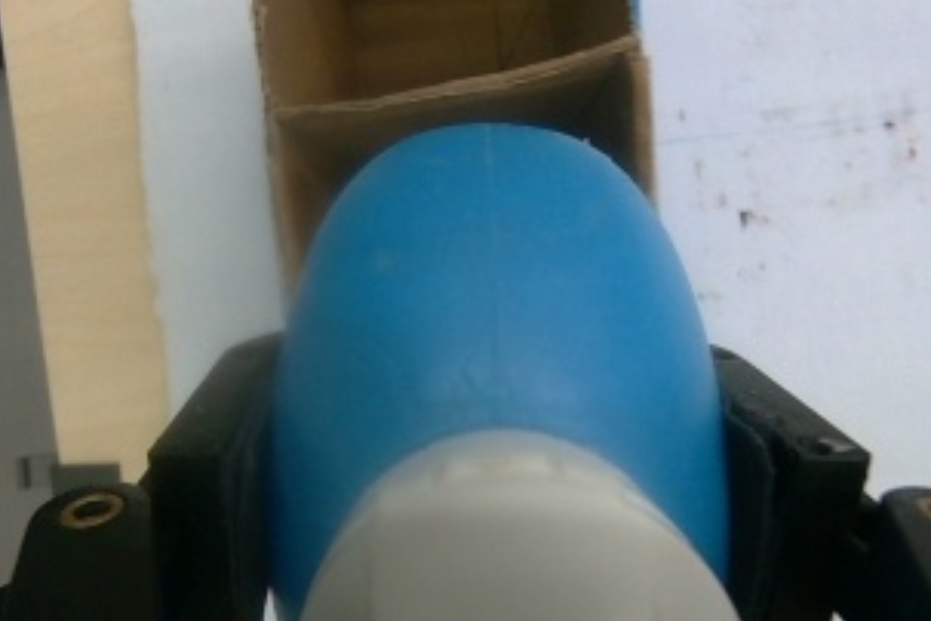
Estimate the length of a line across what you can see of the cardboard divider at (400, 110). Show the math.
Actual size ≈ 9.7 cm
Opposite edges: (268, 126), (646, 82)
Size in the image = √((646 - 268)² + (126 - 82)²) = 381 px
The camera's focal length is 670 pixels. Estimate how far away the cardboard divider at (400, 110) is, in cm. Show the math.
Depth = focal length · actual size / size in the image = 670 · 9.7 / 381 = 17.1 cm
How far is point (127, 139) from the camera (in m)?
0.364
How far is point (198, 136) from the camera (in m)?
0.356
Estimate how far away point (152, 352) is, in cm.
37.2
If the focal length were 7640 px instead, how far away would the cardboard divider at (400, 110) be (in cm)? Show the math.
Depth = focal length · actual size / size in the image = 7640 · 9.7 / 381 = 194.5 cm
